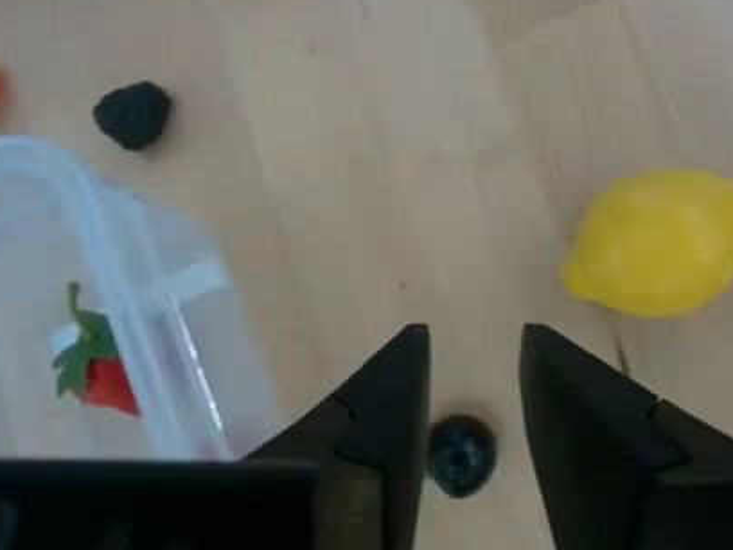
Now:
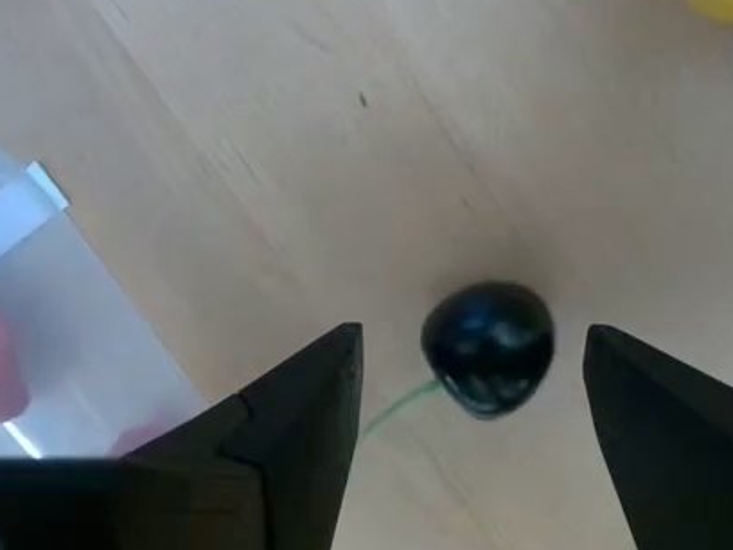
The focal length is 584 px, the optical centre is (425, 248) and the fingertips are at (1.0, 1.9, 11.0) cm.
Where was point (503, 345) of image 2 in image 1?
[467, 454]
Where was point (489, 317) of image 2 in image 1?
[463, 435]
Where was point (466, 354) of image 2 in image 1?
[446, 455]
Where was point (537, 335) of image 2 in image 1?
[486, 453]
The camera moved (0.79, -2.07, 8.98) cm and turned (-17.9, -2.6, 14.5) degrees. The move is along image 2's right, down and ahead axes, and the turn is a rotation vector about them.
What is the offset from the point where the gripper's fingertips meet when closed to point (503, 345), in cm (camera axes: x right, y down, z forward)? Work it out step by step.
Same point in image 1: (467, 454)
Lens distortion: small
With the camera's turn undone = (467, 454) rotated by (17.9, 2.6, -14.5) degrees = (516, 247)
Disparity in y = 247 - 345 = -98 px
Pixels from centre = 247 - 248 = -1 px
Depth = (focal length * move down - pixels from centre * move ahead) / disparity = (584 * (-2.07) - (-1) * 8.98) / (-98) = (-1208.88 - (-8.98)) / (-98) = -1199.9 / (-98) = 12.2 cm
Right of the camera = (x - centre x) * depth / focal length = (503 - 425) * 12.2 / 584 = 1.6 cm
Down from the camera = (y - centre y) * depth / focal length = (345 - 248) * 12.2 / 584 = 2.0 cm
From the fingertips = (right, down, depth) - fingertips = (1.6, 2.0, 12.2) - (1.0, 1.9, 11.0) = (0.6, 0.1, 1.2) cm
Between the fingers? maybe
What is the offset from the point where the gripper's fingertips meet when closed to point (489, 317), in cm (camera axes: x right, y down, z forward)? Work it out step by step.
Same point in image 1: (463, 435)
Lens distortion: small
With the camera's turn undone = (463, 435) rotated by (17.9, 2.6, -14.5) degrees = (509, 231)
Disparity in y = 231 - 317 = -86 px
Pixels from centre = 231 - 248 = -17 px
Depth = (focal length * move down - pixels from centre * move ahead) / disparity = (584 * (-2.07) - (-17) * 8.98) / (-86) = (-1208.88 - (-152.66)) / (-86) = -1056.22 / (-86) = 12.3 cm
Right of the camera = (x - centre x) * depth / focal length = (489 - 425) * 12.3 / 584 = 1.3 cm
Down from the camera = (y - centre y) * depth / focal length = (317 - 248) * 12.3 / 584 = 1.5 cm
From the fingertips = (right, down, depth) - fingertips = (1.3, 1.5, 12.3) - (1.0, 1.9, 11.0) = (0.3, -0.4, 1.3) cm
Between the fingers? maybe
